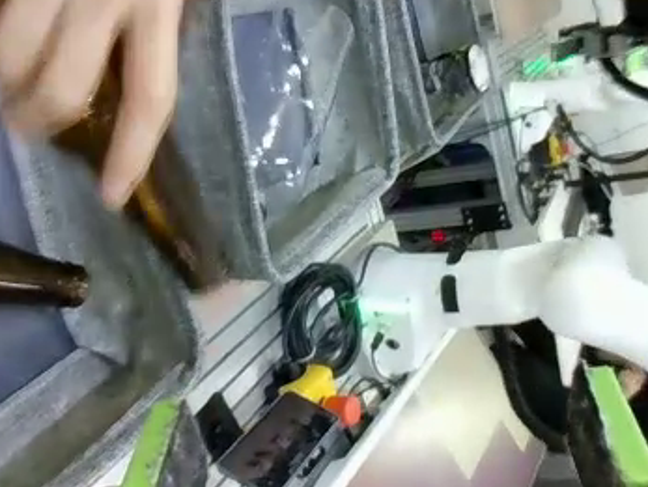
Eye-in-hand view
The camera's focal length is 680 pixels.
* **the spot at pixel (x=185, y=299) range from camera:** 40 cm
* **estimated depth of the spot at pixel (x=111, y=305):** 42 cm
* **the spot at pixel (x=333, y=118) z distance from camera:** 68 cm
